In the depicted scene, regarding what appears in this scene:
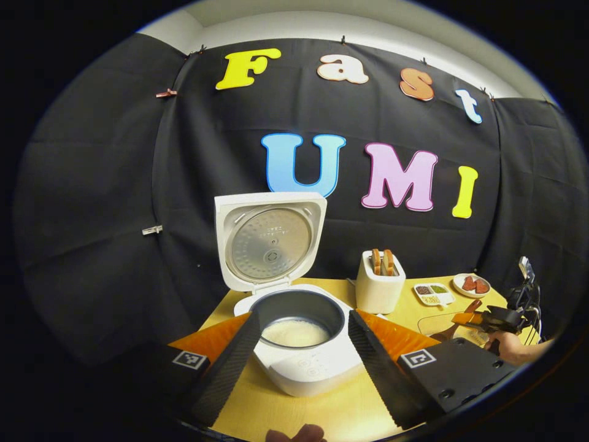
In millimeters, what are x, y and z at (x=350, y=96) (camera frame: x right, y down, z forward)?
(237, -622, 675)

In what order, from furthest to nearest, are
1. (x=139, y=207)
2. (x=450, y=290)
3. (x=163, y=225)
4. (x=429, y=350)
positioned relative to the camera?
(x=163, y=225)
(x=139, y=207)
(x=450, y=290)
(x=429, y=350)

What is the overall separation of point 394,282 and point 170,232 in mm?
955

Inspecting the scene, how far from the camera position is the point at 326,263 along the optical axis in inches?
33.47

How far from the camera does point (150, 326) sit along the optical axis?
632 millimetres

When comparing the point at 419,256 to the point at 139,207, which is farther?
the point at 419,256

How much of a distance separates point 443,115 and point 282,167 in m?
0.886

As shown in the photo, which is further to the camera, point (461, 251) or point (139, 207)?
point (461, 251)

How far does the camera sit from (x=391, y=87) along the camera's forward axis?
633 millimetres

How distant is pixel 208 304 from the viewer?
35.81 inches

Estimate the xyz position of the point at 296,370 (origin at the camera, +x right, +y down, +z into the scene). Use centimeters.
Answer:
(0.0, 24.4, 20.5)

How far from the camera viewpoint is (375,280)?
0.515m

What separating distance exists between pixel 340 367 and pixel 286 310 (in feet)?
0.942

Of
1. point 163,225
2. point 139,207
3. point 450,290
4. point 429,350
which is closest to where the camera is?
point 429,350

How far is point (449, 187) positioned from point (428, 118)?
0.396 metres

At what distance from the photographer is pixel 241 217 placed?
362 mm

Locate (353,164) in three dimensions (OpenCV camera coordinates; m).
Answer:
(0.238, -0.265, 0.748)

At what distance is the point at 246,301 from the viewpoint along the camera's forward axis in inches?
16.42

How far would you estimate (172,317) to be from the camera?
79.9cm

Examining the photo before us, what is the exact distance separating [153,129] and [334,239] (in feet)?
3.370

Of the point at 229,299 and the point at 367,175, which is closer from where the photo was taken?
the point at 229,299

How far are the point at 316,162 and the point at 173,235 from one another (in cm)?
76.0

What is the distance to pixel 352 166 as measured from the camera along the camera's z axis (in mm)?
750
